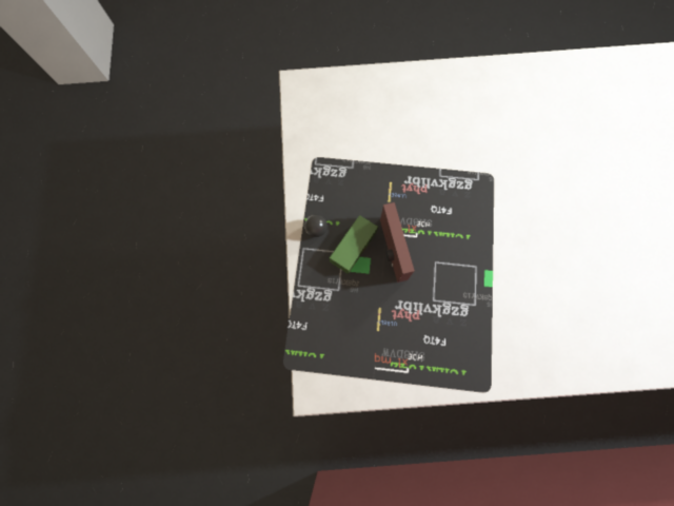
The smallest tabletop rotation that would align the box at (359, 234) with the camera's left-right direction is 56°.
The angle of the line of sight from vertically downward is 16°.
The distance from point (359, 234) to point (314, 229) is 8.5 centimetres.
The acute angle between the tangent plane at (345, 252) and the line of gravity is 90°.
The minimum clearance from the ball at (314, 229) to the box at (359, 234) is 3.7 centimetres.
